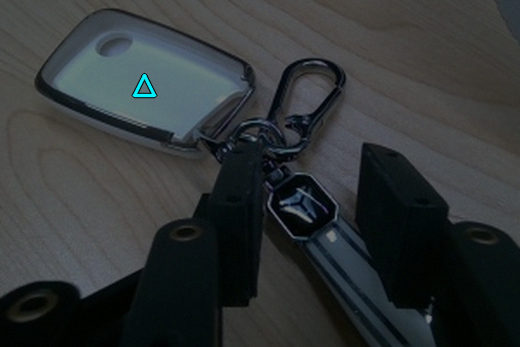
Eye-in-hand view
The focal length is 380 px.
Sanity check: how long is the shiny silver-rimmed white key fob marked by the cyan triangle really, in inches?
~2.6 inches.
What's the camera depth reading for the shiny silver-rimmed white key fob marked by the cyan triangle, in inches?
~4.8 inches.
